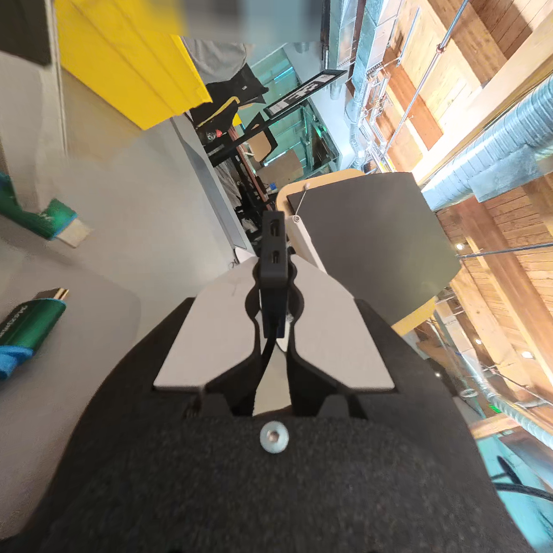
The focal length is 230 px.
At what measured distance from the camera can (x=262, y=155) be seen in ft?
8.506

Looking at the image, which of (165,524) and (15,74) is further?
(15,74)

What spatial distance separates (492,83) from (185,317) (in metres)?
3.236

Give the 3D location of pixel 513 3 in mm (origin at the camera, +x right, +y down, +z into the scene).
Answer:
(2167, -2491, 2120)

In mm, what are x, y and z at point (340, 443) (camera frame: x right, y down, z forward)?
(13, 35, 48)

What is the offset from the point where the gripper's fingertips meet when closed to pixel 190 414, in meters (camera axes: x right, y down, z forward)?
(-0.021, 0.045, -0.084)

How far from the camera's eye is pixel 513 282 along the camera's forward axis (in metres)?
3.420

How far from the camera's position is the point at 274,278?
0.107 meters

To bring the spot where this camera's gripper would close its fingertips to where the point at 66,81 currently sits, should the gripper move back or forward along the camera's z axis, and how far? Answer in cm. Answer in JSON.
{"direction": "forward", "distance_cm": 7.0}

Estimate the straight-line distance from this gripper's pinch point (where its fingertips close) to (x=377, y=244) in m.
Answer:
0.372

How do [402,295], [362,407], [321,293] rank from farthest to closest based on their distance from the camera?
1. [402,295]
2. [321,293]
3. [362,407]

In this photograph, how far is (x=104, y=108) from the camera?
25.5 centimetres

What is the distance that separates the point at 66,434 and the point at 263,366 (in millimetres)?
86

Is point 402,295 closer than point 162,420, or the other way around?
point 162,420

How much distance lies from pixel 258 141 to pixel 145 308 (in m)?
2.859

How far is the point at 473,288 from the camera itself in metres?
4.604

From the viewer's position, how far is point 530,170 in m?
1.775

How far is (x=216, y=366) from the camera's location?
0.068 metres

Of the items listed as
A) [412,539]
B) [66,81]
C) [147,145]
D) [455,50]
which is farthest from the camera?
[455,50]

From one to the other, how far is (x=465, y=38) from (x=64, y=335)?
402.1 centimetres

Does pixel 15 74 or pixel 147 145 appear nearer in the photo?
pixel 15 74

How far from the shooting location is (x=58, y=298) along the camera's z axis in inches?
4.32

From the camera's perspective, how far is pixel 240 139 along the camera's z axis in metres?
1.009

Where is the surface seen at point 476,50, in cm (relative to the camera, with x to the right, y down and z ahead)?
(208.3, -235.3, 241.9)

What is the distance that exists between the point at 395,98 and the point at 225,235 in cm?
477.5

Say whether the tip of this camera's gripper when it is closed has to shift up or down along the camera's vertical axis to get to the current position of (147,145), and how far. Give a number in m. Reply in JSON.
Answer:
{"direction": "up", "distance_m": 0.165}

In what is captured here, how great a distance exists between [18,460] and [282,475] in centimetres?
10.4
